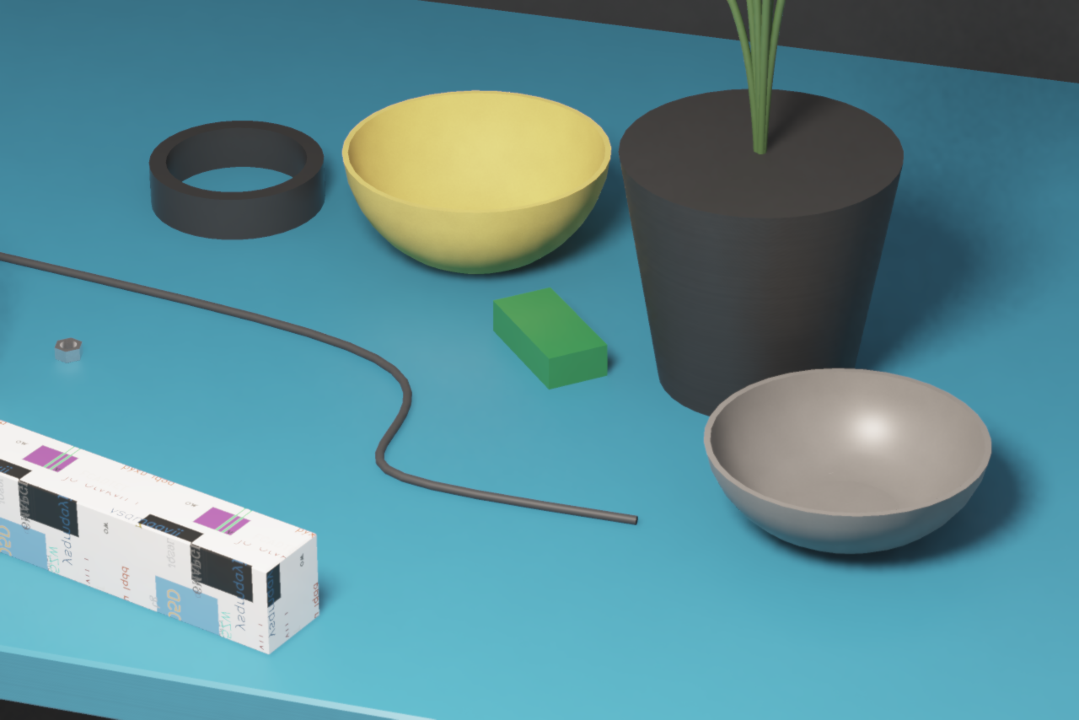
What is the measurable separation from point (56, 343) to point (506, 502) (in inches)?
10.97

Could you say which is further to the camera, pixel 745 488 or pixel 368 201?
pixel 368 201

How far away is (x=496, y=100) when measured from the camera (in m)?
2.223

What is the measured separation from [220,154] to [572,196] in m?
0.242

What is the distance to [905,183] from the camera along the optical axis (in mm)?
2254

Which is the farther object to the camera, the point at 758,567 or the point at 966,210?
the point at 966,210

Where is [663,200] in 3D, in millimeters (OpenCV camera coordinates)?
(59, -76, 1970)

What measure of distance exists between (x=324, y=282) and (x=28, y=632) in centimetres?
35.0

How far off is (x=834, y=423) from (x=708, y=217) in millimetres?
121

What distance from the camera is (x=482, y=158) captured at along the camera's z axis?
87.72 inches

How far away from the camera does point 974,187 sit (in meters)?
2.249

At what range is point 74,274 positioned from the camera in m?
2.159

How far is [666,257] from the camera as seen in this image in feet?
6.538

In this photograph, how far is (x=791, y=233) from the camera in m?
1.959

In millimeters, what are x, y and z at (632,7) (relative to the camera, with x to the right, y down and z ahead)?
(55, -207, 2421)

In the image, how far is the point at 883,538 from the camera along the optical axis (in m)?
1.891

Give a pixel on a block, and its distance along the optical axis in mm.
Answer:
[550,338], 2070 mm
